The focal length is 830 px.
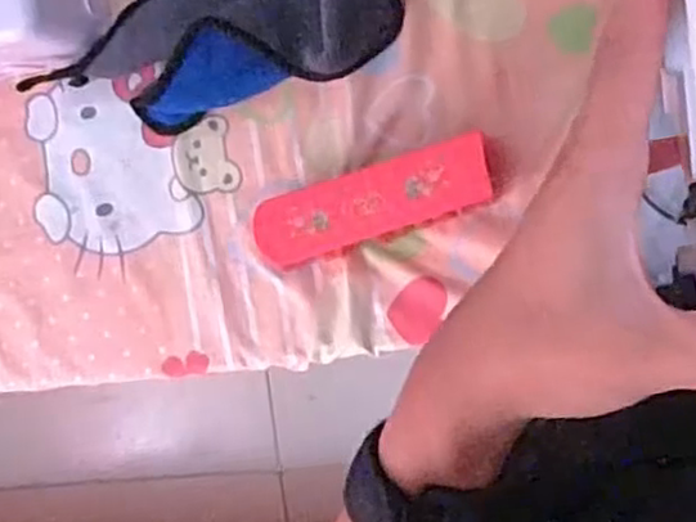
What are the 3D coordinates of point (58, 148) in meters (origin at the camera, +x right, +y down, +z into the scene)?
(-0.253, -0.101, 0.741)

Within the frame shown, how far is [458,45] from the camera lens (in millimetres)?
635

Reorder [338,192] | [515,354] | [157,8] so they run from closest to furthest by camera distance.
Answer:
[515,354] → [338,192] → [157,8]

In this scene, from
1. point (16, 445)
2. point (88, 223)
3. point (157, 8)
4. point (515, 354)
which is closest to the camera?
point (515, 354)

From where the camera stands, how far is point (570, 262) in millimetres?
242

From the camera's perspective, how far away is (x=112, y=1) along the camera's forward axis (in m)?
0.706

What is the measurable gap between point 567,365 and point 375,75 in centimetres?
44.8

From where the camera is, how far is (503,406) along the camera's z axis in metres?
0.256

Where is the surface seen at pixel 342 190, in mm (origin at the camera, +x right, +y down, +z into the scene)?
(-3, -49, 573)

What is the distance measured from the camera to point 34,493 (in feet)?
5.853

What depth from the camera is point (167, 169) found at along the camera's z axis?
0.712 metres

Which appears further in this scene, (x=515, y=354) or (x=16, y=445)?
(x=16, y=445)

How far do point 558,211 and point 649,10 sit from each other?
0.065 metres

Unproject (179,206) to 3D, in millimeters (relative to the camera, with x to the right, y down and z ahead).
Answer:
(-142, -48, 715)

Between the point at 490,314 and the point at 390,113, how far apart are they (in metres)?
0.417

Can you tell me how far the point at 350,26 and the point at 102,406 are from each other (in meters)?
1.383

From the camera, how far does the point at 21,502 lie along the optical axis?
1.772 metres

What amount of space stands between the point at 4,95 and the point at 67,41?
109 millimetres

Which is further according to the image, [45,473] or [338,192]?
[45,473]

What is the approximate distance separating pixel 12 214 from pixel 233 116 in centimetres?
22.4

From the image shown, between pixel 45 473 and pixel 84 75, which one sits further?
pixel 45 473

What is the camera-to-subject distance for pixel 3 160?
754 mm

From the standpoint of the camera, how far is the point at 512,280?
255mm
